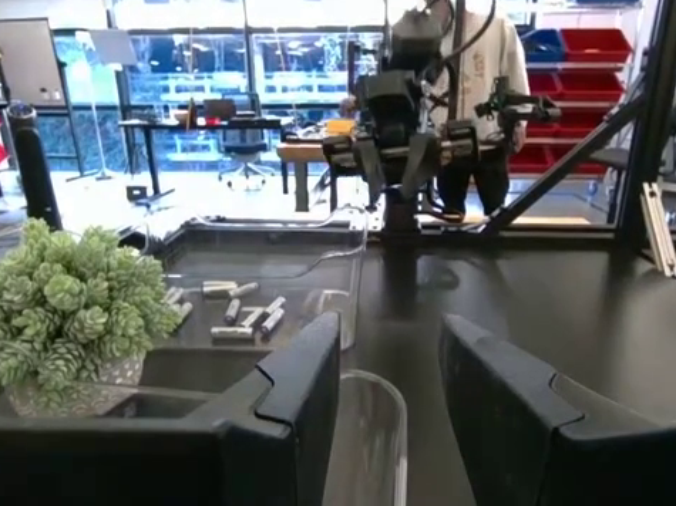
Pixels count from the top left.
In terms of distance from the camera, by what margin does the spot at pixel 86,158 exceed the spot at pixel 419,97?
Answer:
2.90 meters
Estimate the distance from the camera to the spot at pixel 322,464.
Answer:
0.08 meters
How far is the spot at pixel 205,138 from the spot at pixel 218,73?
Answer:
0.45 meters
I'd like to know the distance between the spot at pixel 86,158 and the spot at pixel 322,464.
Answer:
3.87 meters
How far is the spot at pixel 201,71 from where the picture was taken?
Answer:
3.18 meters
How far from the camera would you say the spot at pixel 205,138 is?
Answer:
3.21 meters
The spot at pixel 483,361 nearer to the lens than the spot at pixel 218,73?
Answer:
Yes
